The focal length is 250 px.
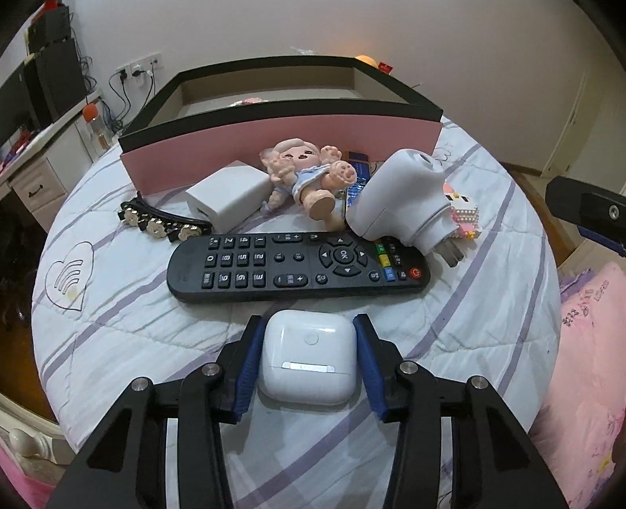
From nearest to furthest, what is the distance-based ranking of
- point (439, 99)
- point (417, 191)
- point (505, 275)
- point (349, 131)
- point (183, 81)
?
point (417, 191)
point (505, 275)
point (349, 131)
point (183, 81)
point (439, 99)

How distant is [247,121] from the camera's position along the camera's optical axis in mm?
155

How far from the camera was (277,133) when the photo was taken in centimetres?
16.9

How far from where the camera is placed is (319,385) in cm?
9.0

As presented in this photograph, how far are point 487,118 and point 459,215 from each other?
1.897 meters

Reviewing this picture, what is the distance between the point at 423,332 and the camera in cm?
11.7

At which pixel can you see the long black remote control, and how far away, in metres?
(299,267), 0.127 metres

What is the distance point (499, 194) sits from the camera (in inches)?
7.85

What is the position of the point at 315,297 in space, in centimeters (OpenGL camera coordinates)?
(0.1, -2.2, -12.4)

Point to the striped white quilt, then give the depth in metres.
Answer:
[125, 323], 0.107 metres

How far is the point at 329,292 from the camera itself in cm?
12.3

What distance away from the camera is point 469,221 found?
5.56 inches

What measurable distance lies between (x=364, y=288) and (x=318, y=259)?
0.095ft

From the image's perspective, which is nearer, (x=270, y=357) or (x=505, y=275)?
(x=270, y=357)

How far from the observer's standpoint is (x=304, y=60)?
292 mm

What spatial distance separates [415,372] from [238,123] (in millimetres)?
181

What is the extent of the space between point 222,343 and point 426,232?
4.64 inches

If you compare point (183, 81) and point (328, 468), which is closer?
point (328, 468)

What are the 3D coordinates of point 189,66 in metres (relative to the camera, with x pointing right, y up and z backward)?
(-0.549, 0.852, -0.763)

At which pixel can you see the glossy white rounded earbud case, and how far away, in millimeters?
(308,356), 96 millimeters
